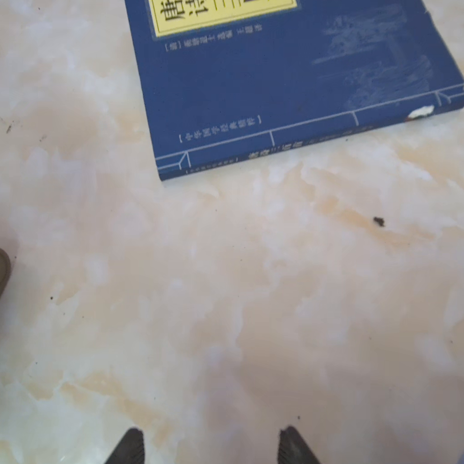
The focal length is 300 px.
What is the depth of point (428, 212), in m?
0.164
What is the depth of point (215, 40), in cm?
18.8
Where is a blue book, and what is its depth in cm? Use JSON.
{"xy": [264, 77], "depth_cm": 18.2}
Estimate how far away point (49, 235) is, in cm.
17.6
